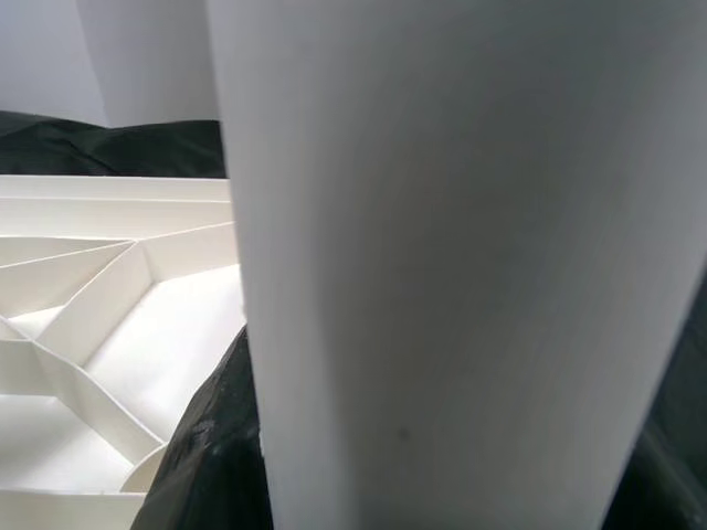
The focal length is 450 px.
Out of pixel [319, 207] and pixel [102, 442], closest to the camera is pixel [319, 207].
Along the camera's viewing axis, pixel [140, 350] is 10.6 in out.
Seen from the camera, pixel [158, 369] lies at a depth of 10.1 in.
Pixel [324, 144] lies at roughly 1.9 in from the camera.
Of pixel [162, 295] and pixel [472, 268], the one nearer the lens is pixel [472, 268].
